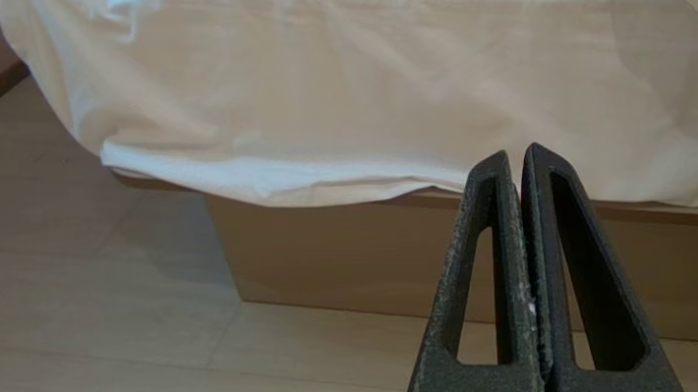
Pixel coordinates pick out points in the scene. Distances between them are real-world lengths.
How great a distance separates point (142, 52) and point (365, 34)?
26.4cm

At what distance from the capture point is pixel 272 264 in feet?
3.244

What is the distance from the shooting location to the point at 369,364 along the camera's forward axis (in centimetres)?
92.5

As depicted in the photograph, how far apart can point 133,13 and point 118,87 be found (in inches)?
3.62

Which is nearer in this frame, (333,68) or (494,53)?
(494,53)

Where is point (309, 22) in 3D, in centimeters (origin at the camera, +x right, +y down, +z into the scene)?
(-3.7, -17.7, 66.7)

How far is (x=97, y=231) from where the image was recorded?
1253 millimetres

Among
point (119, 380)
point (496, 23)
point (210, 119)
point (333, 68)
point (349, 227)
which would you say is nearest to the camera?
point (496, 23)

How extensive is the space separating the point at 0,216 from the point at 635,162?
1.178 m

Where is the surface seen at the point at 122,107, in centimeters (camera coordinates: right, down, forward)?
(-25.4, -10.2, 79.2)

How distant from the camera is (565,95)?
613mm

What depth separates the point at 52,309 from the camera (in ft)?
3.662

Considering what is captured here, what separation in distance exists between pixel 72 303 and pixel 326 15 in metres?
0.719

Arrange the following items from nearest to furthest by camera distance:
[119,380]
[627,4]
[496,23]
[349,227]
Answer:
[627,4] → [496,23] → [349,227] → [119,380]

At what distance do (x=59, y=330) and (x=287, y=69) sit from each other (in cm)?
63.3

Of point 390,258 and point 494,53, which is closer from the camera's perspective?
point 494,53

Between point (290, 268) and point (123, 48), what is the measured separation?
38.5 cm

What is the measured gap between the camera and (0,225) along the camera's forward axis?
1.307 metres

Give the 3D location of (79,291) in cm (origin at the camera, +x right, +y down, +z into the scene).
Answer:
(-43.3, 15.7, 113.8)

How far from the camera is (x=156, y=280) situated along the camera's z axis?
112.9 cm

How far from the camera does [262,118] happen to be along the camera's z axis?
0.754m

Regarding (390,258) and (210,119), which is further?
(390,258)

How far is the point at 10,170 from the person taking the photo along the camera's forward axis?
145.0 centimetres
